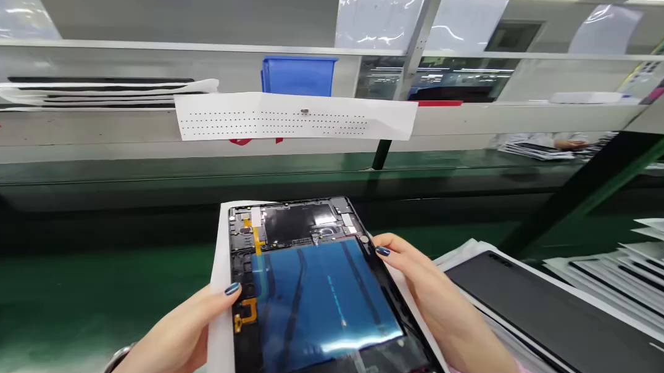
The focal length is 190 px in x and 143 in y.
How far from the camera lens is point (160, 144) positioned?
0.338m

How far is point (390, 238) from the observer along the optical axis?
0.873 ft

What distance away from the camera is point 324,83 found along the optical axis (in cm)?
53.7

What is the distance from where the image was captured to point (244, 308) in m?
0.162

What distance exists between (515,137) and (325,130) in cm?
241.8

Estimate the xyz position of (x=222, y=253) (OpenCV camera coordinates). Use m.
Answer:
(-0.110, 0.090, 0.180)

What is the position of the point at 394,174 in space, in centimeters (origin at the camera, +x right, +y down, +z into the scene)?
(36.8, -10.7, 128.6)

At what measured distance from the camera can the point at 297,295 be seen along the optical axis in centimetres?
18.3

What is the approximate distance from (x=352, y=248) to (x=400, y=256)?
4.8 centimetres

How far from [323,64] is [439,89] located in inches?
18.97

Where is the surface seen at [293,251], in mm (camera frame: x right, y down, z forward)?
(-42, 92, 206)

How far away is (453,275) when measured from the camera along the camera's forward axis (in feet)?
1.430

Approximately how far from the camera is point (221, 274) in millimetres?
168

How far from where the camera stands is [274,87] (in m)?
0.496

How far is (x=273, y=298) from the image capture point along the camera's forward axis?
0.174 meters

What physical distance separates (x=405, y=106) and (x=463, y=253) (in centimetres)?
44.4

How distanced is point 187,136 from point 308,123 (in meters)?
0.146

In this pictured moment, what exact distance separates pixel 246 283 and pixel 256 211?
92 mm
